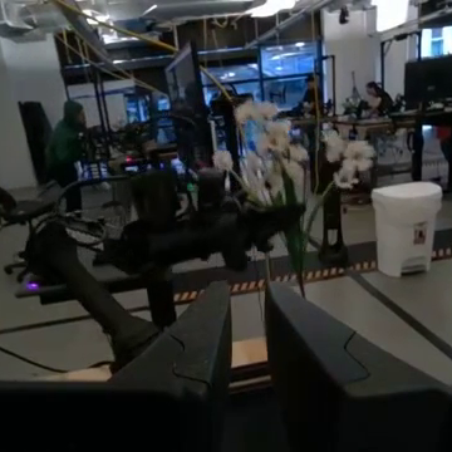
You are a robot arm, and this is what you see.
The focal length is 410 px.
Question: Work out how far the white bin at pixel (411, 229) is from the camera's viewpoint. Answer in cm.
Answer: 276.8 centimetres.

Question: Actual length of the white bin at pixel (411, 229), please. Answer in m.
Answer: 0.629 metres.

